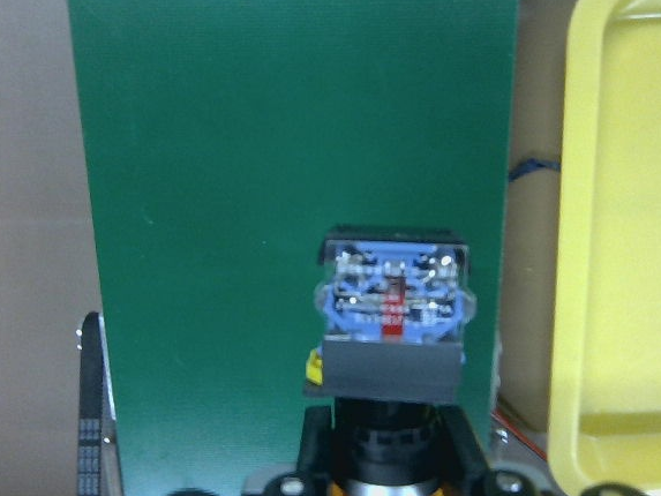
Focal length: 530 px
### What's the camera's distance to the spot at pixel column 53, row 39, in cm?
25.0 centimetres

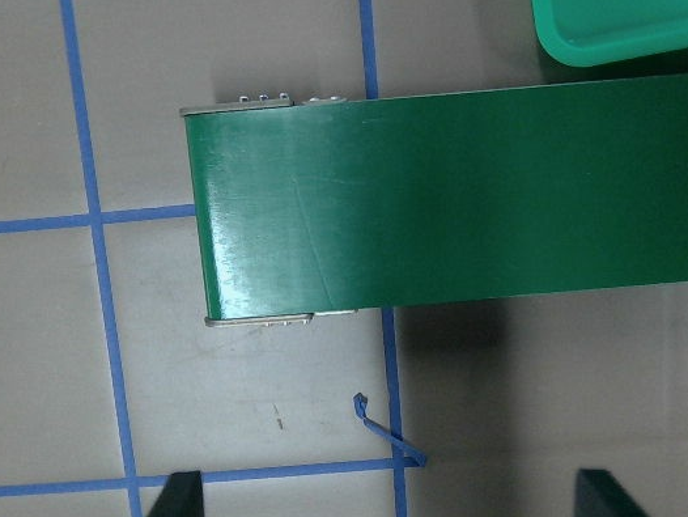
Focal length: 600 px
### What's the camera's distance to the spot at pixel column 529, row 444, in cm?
53.7 centimetres

